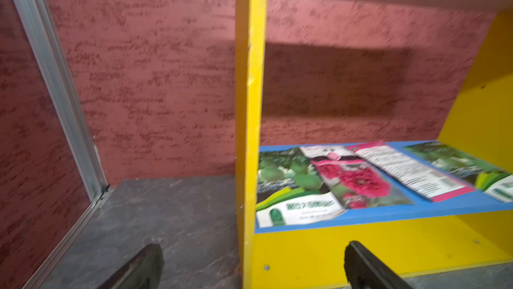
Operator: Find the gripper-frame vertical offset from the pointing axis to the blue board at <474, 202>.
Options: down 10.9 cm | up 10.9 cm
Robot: down 10.9 cm
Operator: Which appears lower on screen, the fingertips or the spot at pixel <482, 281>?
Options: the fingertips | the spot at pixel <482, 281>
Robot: the spot at pixel <482, 281>
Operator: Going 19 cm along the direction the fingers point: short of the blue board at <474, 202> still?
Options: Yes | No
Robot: No
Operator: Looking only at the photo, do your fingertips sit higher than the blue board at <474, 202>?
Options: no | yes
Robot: no
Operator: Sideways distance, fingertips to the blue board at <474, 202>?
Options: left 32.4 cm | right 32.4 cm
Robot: right 32.4 cm
